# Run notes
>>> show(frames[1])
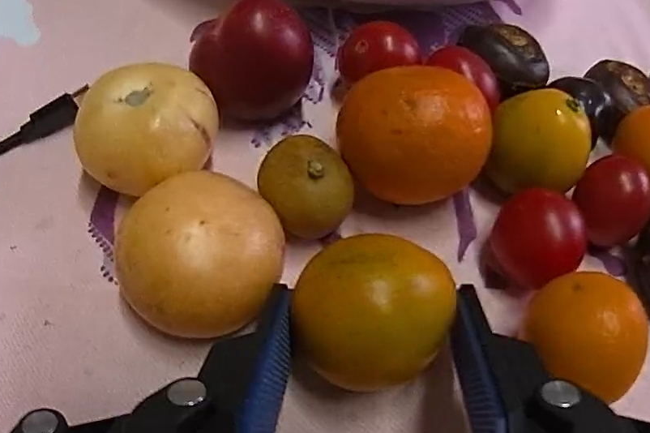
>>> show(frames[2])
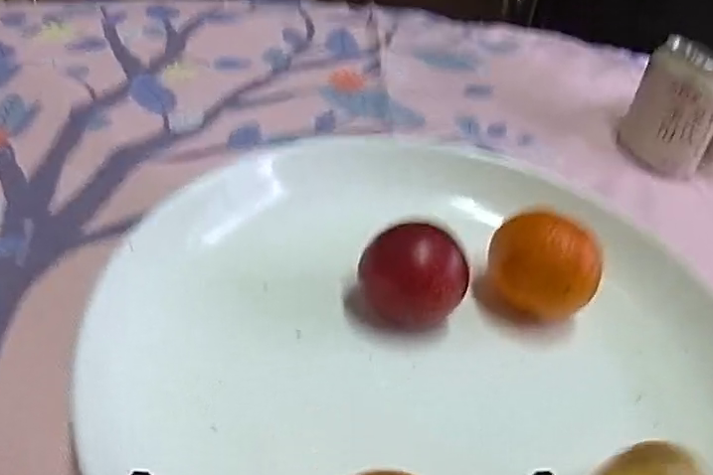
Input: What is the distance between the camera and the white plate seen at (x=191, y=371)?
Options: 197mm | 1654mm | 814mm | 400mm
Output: 197mm
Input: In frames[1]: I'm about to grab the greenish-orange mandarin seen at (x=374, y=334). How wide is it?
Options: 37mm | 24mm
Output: 37mm
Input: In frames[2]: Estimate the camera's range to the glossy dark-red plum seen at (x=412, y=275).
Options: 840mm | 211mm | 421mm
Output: 211mm
